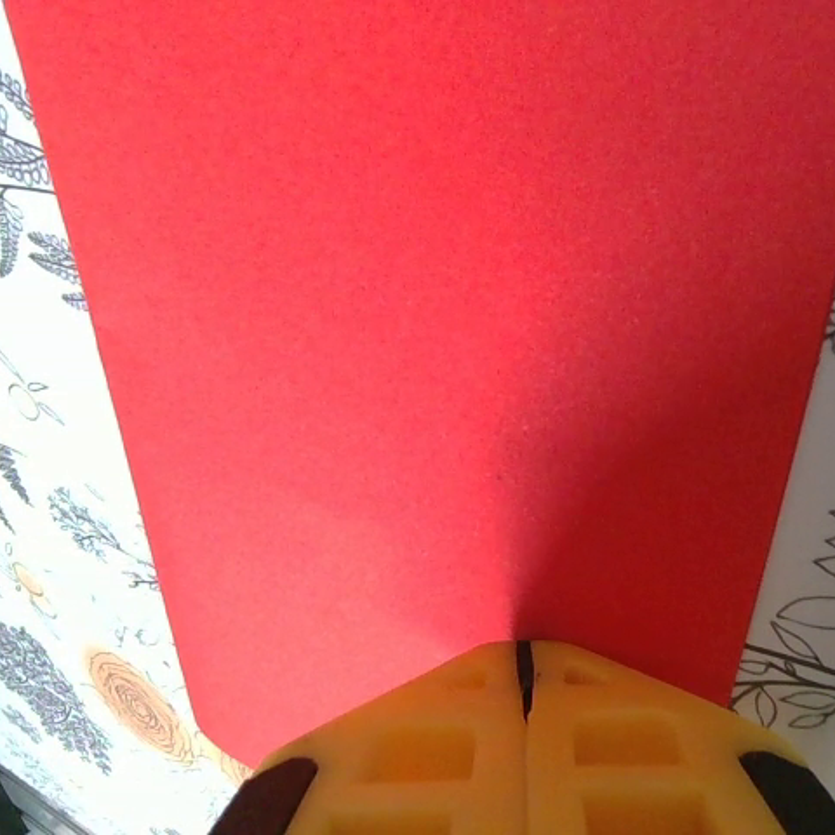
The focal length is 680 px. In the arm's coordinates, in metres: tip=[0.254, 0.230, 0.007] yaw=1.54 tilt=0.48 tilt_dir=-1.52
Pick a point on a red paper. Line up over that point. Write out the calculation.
Red paper: at (463, 348)
Spot straight below the gripper: (527, 675)
Error right in the image ≈ -0.006 m
Error up in the image ≈ 0.048 m
Image right, in the arm's axes = (cos(yaw), sin(yaw)) = (cos(1.54), sin(1.54)) = (0.031, 1.000)
Image up, in the arm's axes = (-sin(yaw), cos(yaw)) = (-1.000, 0.031)
Move = error right × image right + error up × image up = -0.006 × (0.031, 1.000) + 0.048 × (-1.000, 0.031) = (-0.048, -0.005) m
Goal = tip + move = (0.254, 0.230) + (-0.048, -0.005) = (0.206, 0.225) m
Distance to move = √((-0.048)² + (-0.005)²) = 0.048 m
Lined up to begin with (within 0.02 m)? 0.048 ≥ 0.02, so no
